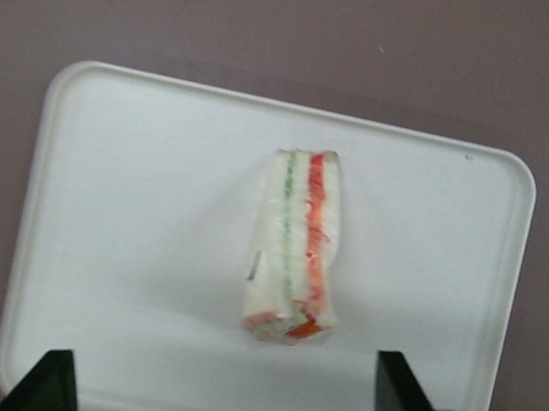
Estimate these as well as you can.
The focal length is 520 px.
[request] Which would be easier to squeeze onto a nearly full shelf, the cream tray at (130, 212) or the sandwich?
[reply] the sandwich
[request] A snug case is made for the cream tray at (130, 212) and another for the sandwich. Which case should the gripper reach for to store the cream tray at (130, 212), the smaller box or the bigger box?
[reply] the bigger box
